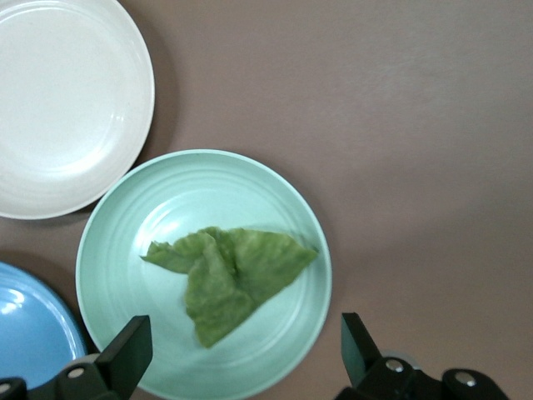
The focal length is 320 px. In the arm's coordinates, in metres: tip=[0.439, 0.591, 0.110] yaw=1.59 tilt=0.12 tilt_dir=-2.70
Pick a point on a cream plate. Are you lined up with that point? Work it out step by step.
Cream plate: at (77, 74)
Where the gripper would land: (258, 278)
Error right in the image ~ -0.150 m
Error up in the image ~ 0.166 m
Image right, in the arm's axes = (cos(yaw), sin(yaw)) = (cos(1.59), sin(1.59)) = (-0.019, 1.000)
Image up, in the arm's axes = (-sin(yaw), cos(yaw)) = (-1.000, -0.019)
Move = error right * image right + error up * image up = -0.150 * (-0.019, 1.000) + 0.166 * (-1.000, -0.019) = (-0.163, -0.153) m
Target = tip + move = (0.439, 0.591) + (-0.163, -0.153) = (0.276, 0.438) m
Length of the move = sqrt((-0.163)**2 + (-0.153)**2) = 0.224 m
Lined up (within 0.02 m)? 0.224 >= 0.02, so no
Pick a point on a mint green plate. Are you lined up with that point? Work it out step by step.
Mint green plate: at (181, 192)
Where the gripper would land: (258, 278)
Error right in the image ~ -0.063 m
Error up in the image ~ 0.067 m
Image right, in the arm's axes = (cos(yaw), sin(yaw)) = (cos(1.59), sin(1.59)) = (-0.019, 1.000)
Image up, in the arm's axes = (-sin(yaw), cos(yaw)) = (-1.000, -0.019)
Move = error right * image right + error up * image up = -0.063 * (-0.019, 1.000) + 0.067 * (-1.000, -0.019) = (-0.066, -0.064) m
Target = tip + move = (0.439, 0.591) + (-0.066, -0.064) = (0.373, 0.527) m
Length of the move = sqrt((-0.066)**2 + (-0.064)**2) = 0.092 m
Lined up (within 0.02 m)? 0.092 >= 0.02, so no
